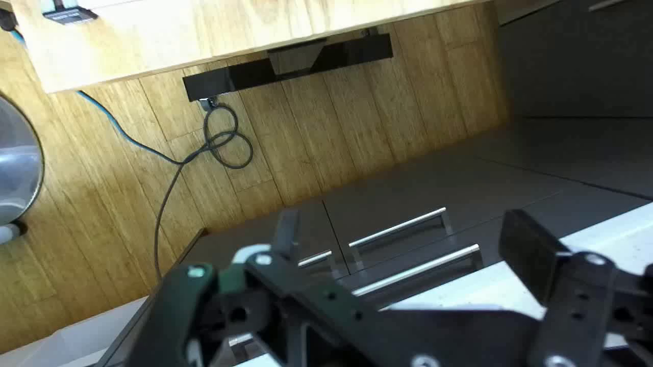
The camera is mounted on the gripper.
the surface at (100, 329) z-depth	1.161m.
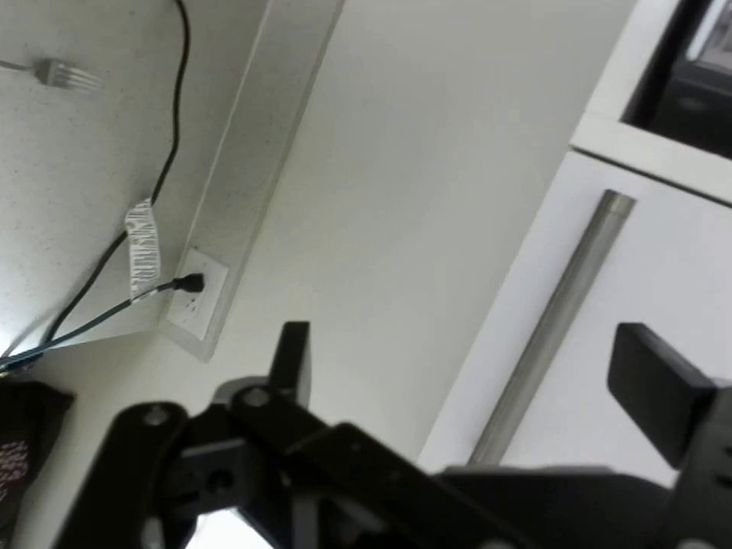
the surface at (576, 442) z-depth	0.326m.
